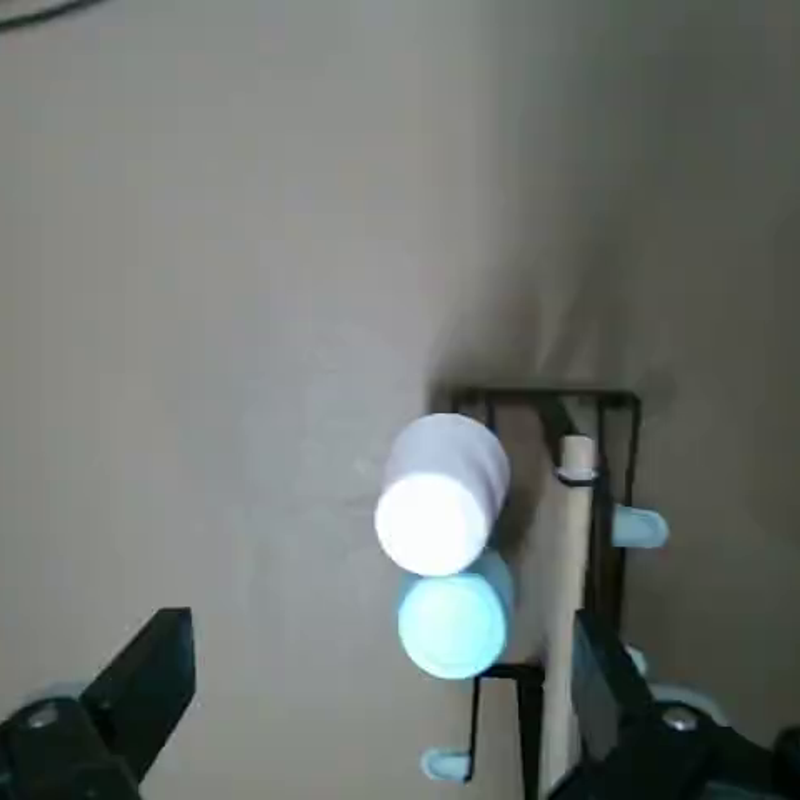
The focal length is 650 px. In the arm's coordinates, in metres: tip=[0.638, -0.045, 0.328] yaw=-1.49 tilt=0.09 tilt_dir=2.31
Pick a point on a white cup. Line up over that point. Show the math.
White cup: pixel (445, 470)
Where the gripper would land: (438, 434)
Error right in the picture: about 0.005 m
Error up in the picture: about -0.011 m
Picture right, in the arm's axes = (cos(yaw), sin(yaw)) = (cos(-1.49), sin(-1.49)) = (0.081, -0.997)
Picture up, in the arm's axes = (-sin(yaw), cos(yaw)) = (0.997, 0.081)
Move = error right * picture right + error up * picture up = 0.005 * (0.081, -0.997) + (-0.011) * (0.997, 0.081) = (-0.011, -0.006) m
Target = tip + move = (0.638, -0.045) + (-0.011, -0.006) = (0.627, -0.051) m
Distance to move = sqrt((-0.011)^2 + (-0.006)^2) = 0.013 m
Lined up already (within 0.02 m)? 0.013 < 0.02, so yes
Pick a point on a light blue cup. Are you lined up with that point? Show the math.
Light blue cup: pixel (454, 617)
Where the gripper would land: (438, 434)
Error right in the picture: about 0.010 m
Error up in the picture: about -0.087 m
Picture right, in the arm's axes = (cos(yaw), sin(yaw)) = (cos(-1.49), sin(-1.49)) = (0.081, -0.997)
Picture up, in the arm's axes = (-sin(yaw), cos(yaw)) = (0.997, 0.081)
Move = error right * picture right + error up * picture up = 0.010 * (0.081, -0.997) + (-0.087) * (0.997, 0.081) = (-0.086, -0.017) m
Target = tip + move = (0.638, -0.045) + (-0.086, -0.017) = (0.552, -0.062) m
Distance to move = sqrt((-0.086)^2 + (-0.017)^2) = 0.088 m
Lined up (within 0.02 m)? 0.088 >= 0.02, so no
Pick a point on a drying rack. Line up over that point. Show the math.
Drying rack: pixel (479, 400)
Where the gripper would land: (438, 434)
Error right in the picture: about 0.022 m
Error up in the picture: about -0.002 m
Picture right, in the arm's axes = (cos(yaw), sin(yaw)) = (cos(-1.49), sin(-1.49)) = (0.081, -0.997)
Picture up, in the arm's axes = (-sin(yaw), cos(yaw)) = (0.997, 0.081)
Move = error right * picture right + error up * picture up = 0.022 * (0.081, -0.997) + (-0.002) * (0.997, 0.081) = (0.000, -0.022) m
Target = tip + move = (0.638, -0.045) + (0.000, -0.022) = (0.638, -0.067) m
Distance to move = sqrt(0.000^2 + (-0.022)^2) = 0.022 m
Lined up already (within 0.02 m)? 0.022 >= 0.02, so no
